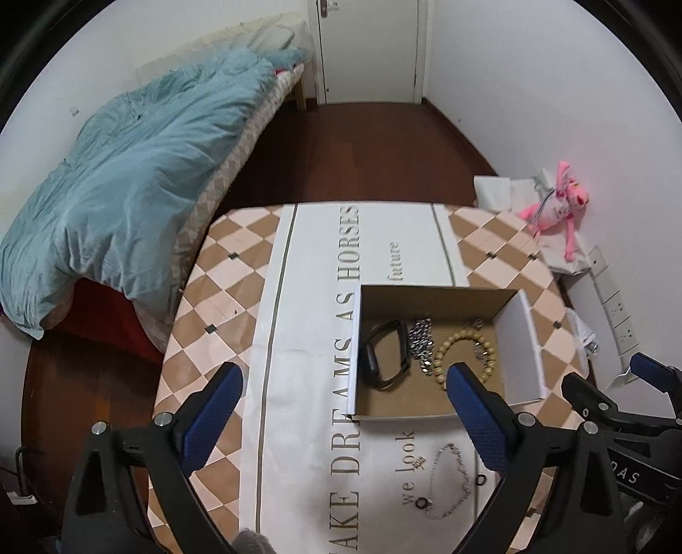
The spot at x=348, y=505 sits 190mm from the camera.
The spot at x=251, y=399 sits 252mm from the camera.
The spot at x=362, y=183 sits 1167mm from the camera.
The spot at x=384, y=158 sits 1292mm from the camera.
